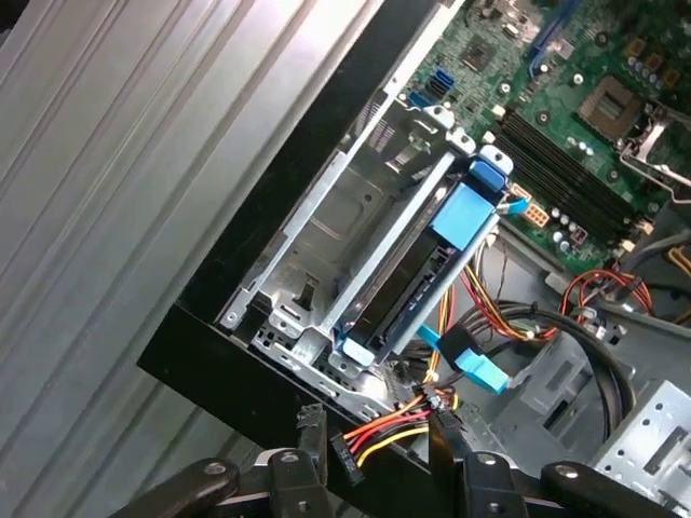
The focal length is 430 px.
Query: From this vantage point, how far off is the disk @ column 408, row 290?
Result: Its depth is about 21.1 centimetres.
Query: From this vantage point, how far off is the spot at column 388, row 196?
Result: Its depth is about 35.4 centimetres.
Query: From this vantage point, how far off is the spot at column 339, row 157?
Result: Its depth is about 18.8 centimetres.
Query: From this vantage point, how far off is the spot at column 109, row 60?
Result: Its depth is about 33.9 centimetres.
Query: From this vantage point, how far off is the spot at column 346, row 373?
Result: Its depth is about 20.9 centimetres.
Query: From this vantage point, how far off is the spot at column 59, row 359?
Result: Its depth is about 36.6 centimetres.
